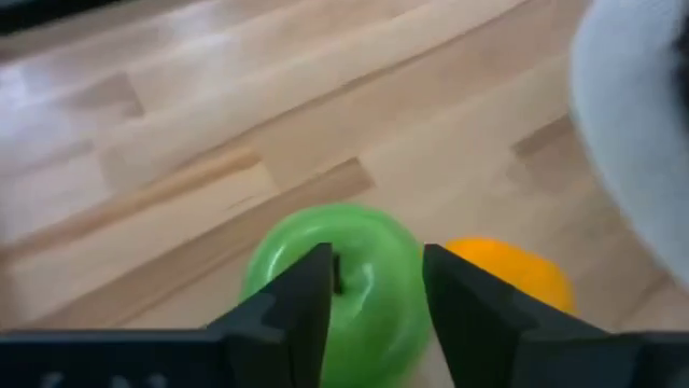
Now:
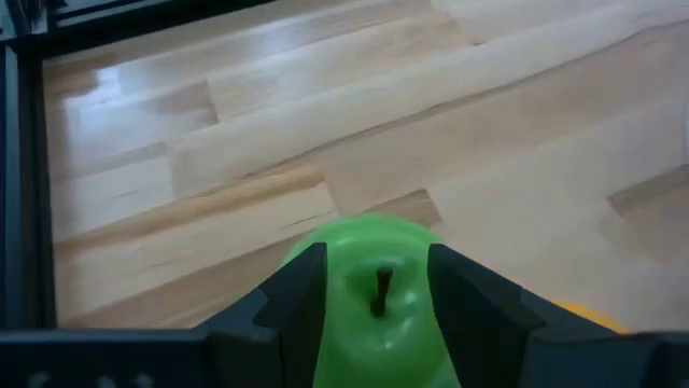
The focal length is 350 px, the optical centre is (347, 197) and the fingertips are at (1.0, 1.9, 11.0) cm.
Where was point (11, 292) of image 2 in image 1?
out of view
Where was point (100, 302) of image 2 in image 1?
[45, 308]
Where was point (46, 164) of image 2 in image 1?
out of view
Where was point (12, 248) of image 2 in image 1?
out of view
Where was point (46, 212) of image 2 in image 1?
out of view
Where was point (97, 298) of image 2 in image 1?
[41, 304]
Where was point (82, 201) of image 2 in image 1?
[5, 209]
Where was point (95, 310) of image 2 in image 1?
[40, 317]
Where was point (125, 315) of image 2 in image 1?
[73, 317]
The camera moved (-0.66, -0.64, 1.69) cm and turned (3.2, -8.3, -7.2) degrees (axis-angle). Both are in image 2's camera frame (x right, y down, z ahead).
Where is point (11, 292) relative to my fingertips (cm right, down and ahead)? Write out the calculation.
In image 1: out of view, so can't triangulate
Depth ≈ 19.0 cm
Right of the camera ≈ -18.5 cm
Down from the camera ≈ 5.2 cm
Offset = (right, down, depth) - fingertips = (-18.5, 5.2, 19.0) - (1.0, 1.9, 11.0) = (-19.5, 3.3, 8.0) cm
Would the fingertips close on that exact spot? no
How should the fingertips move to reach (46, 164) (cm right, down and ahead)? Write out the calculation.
In image 1: out of view, so can't triangulate
Depth ≈ 23.1 cm
Right of the camera ≈ -20.2 cm
Down from the camera ≈ -2.2 cm
Offset = (right, down, depth) - fingertips = (-20.2, -2.2, 23.1) - (1.0, 1.9, 11.0) = (-21.2, -4.1, 12.1) cm
Would the fingertips close on that exact spot? no
